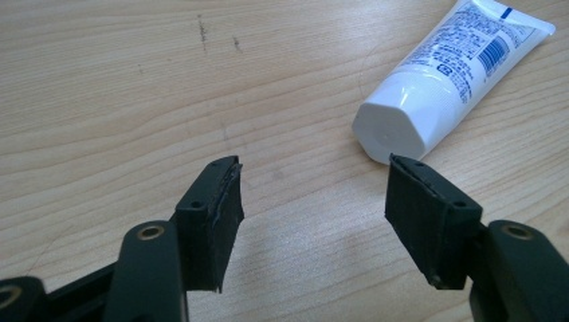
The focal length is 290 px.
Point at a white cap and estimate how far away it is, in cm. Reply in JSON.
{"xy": [408, 114], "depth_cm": 11.6}
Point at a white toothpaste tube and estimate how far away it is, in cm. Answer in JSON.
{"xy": [485, 36], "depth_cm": 14.9}
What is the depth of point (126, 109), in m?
0.171
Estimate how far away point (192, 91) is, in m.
0.176
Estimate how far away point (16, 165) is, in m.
0.154
